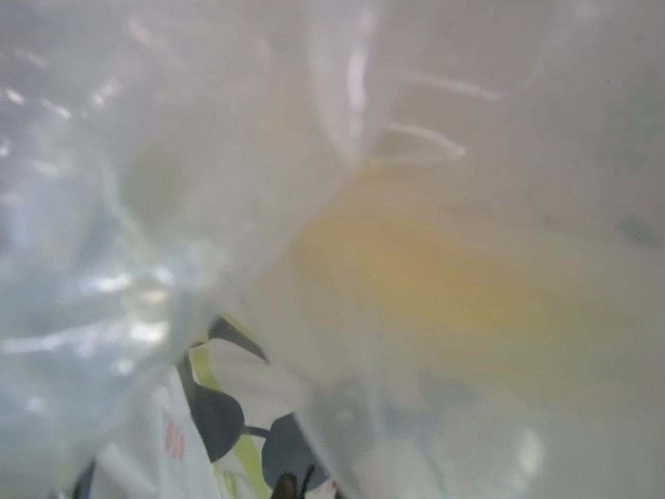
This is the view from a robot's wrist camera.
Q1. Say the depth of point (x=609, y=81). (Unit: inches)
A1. 6.4

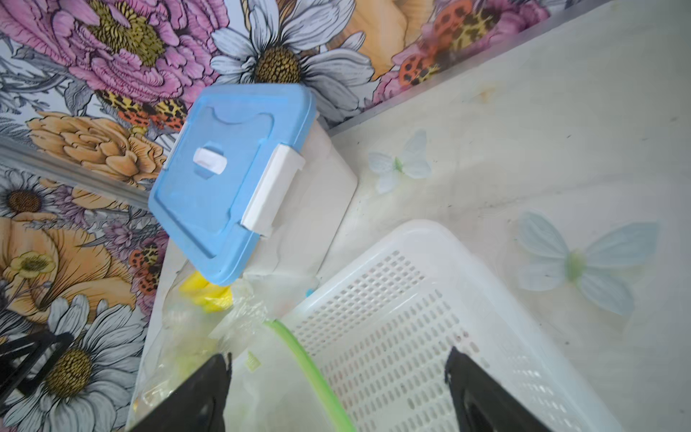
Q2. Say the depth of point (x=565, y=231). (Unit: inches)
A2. 10.3

